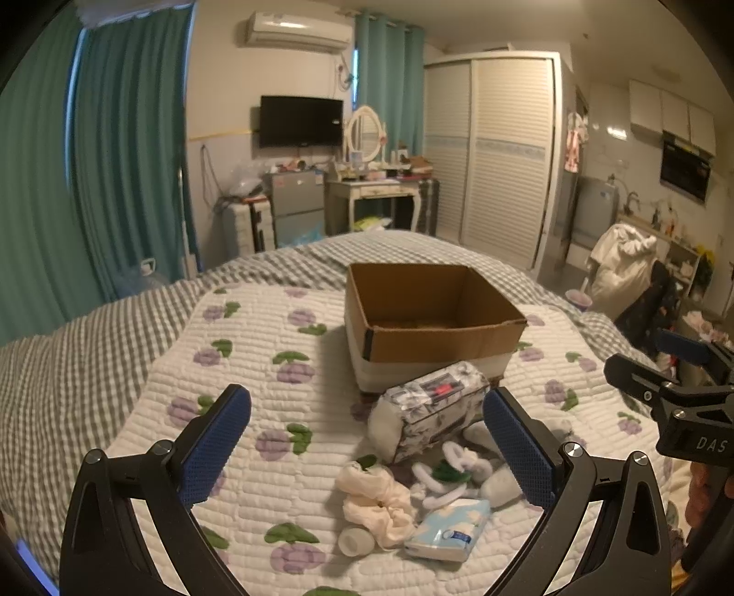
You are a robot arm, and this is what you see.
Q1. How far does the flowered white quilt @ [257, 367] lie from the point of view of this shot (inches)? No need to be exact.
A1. Looks like 15 in.

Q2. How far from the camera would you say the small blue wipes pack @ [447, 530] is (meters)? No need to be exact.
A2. About 0.16 m.

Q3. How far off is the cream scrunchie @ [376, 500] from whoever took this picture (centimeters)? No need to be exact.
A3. About 21 cm.

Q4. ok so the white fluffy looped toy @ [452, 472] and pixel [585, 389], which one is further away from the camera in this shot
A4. Pixel [585, 389] is farther.

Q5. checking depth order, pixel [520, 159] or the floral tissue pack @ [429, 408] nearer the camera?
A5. The floral tissue pack @ [429, 408] is in front.

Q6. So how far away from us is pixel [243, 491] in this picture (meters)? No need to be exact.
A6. 0.23 m from the camera.

